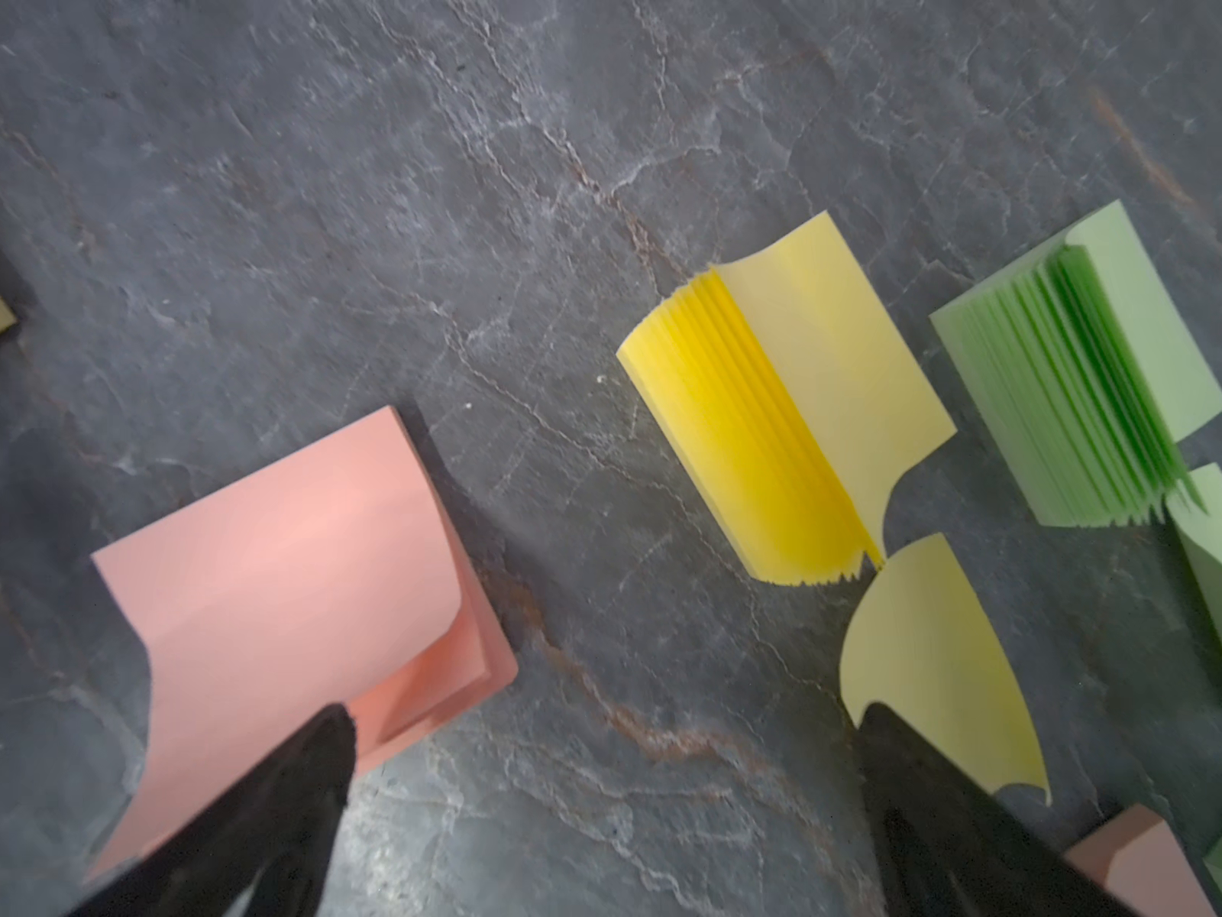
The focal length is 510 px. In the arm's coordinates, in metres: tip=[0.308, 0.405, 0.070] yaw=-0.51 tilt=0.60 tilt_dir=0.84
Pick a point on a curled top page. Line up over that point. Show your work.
Curled top page: at (771, 364)
Where the gripper would land: (575, 656)
Error right in the image ≈ 0.044 m
Error up in the image ≈ 0.071 m
Image right, in the arm's axes = (cos(yaw), sin(yaw)) = (cos(-0.51), sin(-0.51)) = (0.873, -0.488)
Image up, in the arm's axes = (-sin(yaw), cos(yaw)) = (0.488, 0.873)
Move = error right × image right + error up × image up = 0.044 × (0.873, -0.488) + 0.071 × (0.488, 0.873) = (0.073, 0.041) m
Target = tip + move = (0.308, 0.405) + (0.073, 0.041) = (0.381, 0.446) m
Length of the move = √(0.073² + 0.041²) = 0.084 m
Lined up already (within 0.02 m)? 0.084 ≥ 0.02, so no
